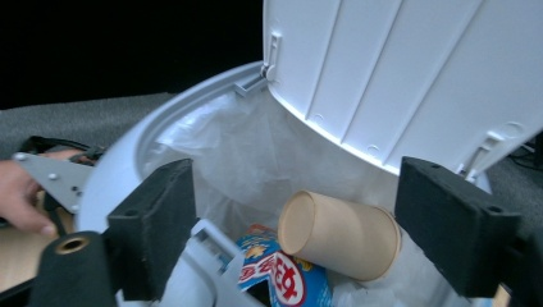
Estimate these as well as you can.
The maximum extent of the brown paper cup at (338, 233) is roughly 9.6 centimetres.
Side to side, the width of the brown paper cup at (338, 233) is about 5.6 centimetres.
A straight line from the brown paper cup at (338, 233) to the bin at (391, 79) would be 11.6 centimetres long.
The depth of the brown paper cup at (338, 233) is 21.1 centimetres.
